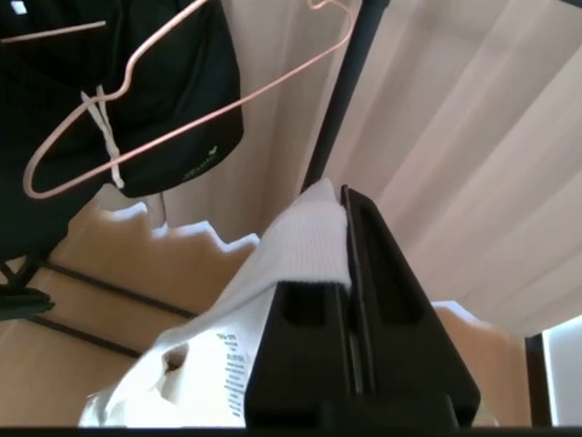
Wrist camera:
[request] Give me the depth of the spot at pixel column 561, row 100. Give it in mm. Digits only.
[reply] 695
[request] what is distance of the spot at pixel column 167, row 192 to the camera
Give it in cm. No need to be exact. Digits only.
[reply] 128
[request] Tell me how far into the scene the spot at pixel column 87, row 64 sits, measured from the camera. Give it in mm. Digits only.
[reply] 488
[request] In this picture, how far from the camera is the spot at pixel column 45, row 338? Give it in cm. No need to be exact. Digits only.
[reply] 117
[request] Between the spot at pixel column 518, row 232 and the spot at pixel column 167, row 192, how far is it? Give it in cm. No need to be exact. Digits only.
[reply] 104
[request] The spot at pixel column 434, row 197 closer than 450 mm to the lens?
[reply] no
